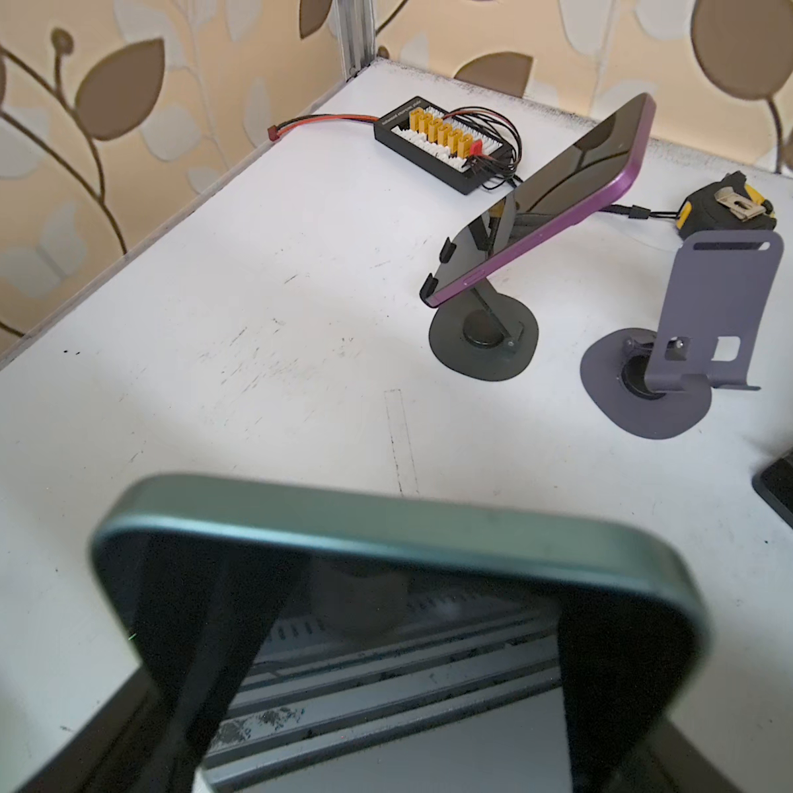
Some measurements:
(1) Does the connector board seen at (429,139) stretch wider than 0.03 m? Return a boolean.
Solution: True
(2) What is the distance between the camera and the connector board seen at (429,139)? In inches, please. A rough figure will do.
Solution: ~18 in.
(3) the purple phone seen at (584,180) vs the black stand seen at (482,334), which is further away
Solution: The black stand.
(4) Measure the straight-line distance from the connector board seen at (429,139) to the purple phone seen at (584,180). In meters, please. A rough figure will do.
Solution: ~0.29 m.
